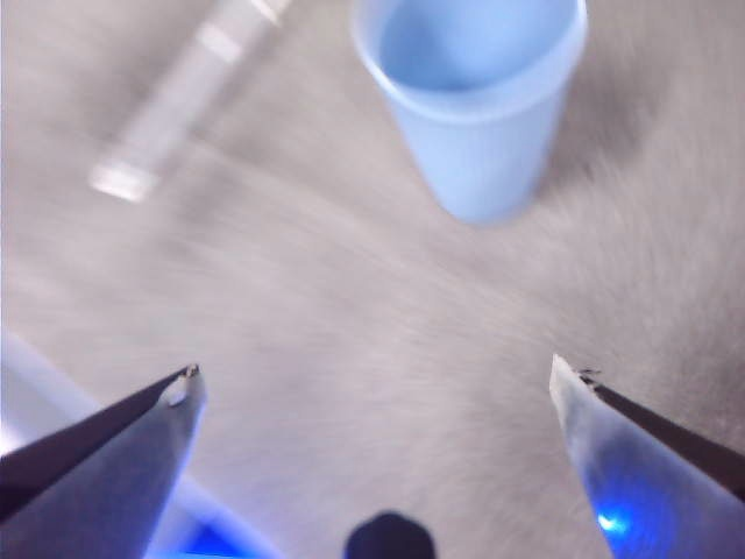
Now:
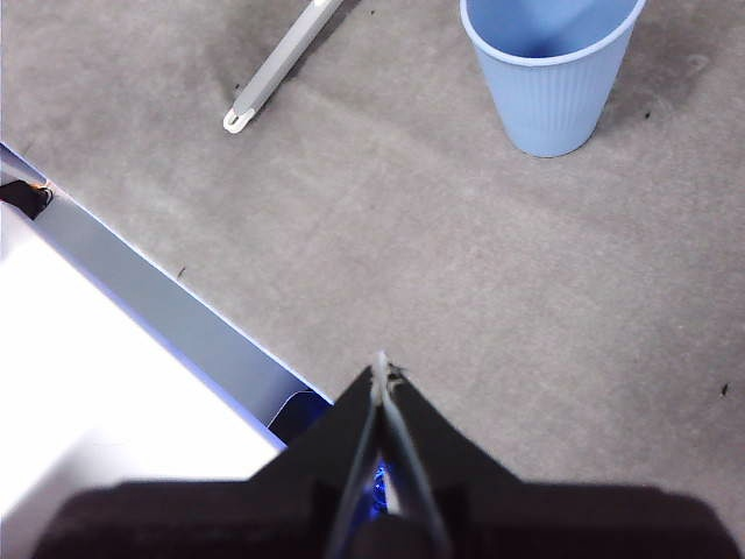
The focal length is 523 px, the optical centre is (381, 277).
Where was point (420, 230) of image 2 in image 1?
[344, 310]
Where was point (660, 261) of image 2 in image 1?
[618, 341]
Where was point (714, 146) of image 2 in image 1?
[665, 205]
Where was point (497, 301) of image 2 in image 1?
[436, 395]
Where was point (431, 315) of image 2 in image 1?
[359, 415]
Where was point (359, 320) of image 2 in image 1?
[273, 426]
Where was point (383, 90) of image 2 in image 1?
[297, 150]
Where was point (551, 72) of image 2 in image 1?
[477, 130]
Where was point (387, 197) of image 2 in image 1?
[304, 273]
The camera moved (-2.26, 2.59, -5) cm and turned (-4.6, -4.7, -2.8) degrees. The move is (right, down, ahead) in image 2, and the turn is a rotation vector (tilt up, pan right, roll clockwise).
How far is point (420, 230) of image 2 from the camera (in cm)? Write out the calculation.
Match in image 1: (344, 310)
Lens distortion: small
Without the rotation = (344, 310) rotated by (4.6, 4.7, 2.8) degrees = (386, 267)
Parallax in y = 267 - 230 = 37 px
Pixels from centre = 267 - 277 = -10 px
Depth = (focal length * move down - pixels from centre * move ahead) / parallax = (523 * 2.59 - (-10) * (-5)) / 37 = (1354.57 - 50) / 37 = 1304.57 / 37 = 35.3 cm
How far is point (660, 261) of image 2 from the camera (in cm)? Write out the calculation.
Match in image 1: (618, 341)
Lens distortion: small
Without the rotation = (618, 341) rotated by (4.6, 4.7, 2.8) degrees = (667, 313)
Parallax in y = 313 - 261 = 52 px
Pixels from centre = 313 - 277 = 36 px
Depth = (focal length * move down - pixels from centre * move ahead) / parallax = (523 * 2.59 - 36 * (-5)) / 52 = (1354.57 - (-180)) / 52 = 1534.57 / 52 = 29.5 cm
